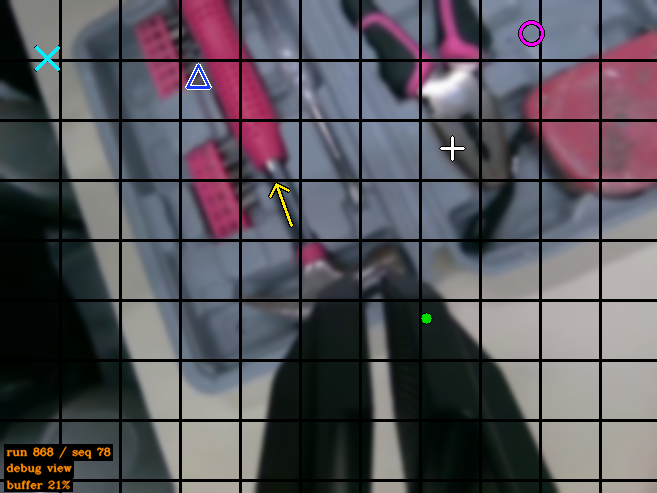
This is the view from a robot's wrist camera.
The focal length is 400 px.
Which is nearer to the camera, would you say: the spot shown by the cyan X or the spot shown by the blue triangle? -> the spot shown by the blue triangle
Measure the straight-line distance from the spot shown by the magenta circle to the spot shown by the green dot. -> 16.4cm
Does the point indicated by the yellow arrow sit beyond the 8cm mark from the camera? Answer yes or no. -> yes
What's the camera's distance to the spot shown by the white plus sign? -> 17.4cm
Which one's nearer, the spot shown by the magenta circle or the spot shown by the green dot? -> the spot shown by the green dot
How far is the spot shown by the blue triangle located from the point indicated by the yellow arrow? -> 7.4cm
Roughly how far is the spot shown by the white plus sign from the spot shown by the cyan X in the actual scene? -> 23.8cm
